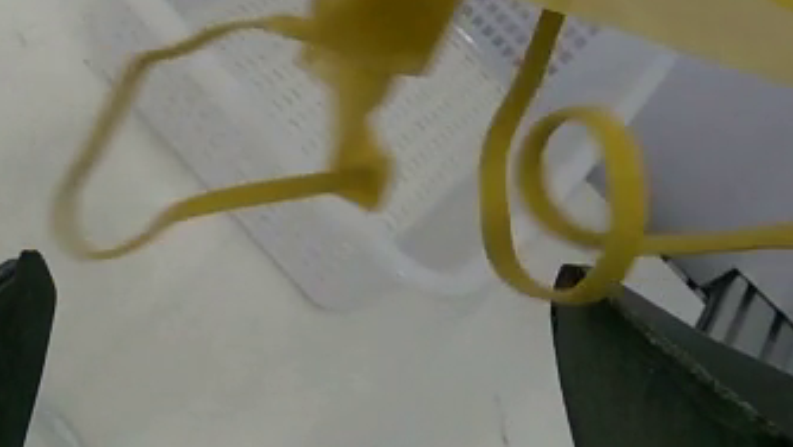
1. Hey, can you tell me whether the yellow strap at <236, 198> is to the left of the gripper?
yes
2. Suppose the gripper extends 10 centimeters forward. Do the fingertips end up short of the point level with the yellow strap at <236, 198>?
yes
